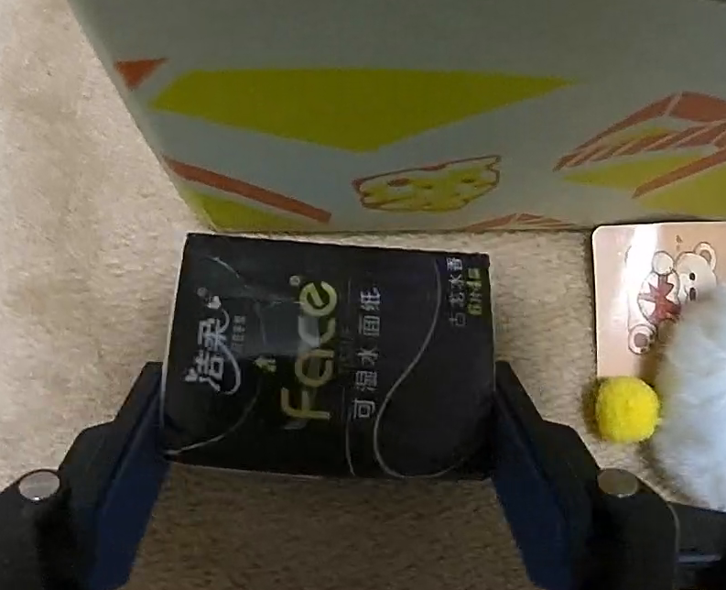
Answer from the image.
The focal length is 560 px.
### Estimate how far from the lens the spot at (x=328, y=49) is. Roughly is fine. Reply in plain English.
The spot at (x=328, y=49) sits about 6 cm away.

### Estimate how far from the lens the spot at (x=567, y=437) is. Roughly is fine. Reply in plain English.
The spot at (x=567, y=437) sits about 9 cm away.

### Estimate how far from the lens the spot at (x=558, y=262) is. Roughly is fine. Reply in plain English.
The spot at (x=558, y=262) sits about 13 cm away.

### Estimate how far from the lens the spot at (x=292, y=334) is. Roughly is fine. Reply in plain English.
The spot at (x=292, y=334) sits about 11 cm away.

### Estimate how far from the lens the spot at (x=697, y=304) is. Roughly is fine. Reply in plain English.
The spot at (x=697, y=304) sits about 12 cm away.

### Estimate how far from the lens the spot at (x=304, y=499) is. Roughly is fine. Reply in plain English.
The spot at (x=304, y=499) sits about 12 cm away.

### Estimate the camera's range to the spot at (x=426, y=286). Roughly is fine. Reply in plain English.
11 cm.

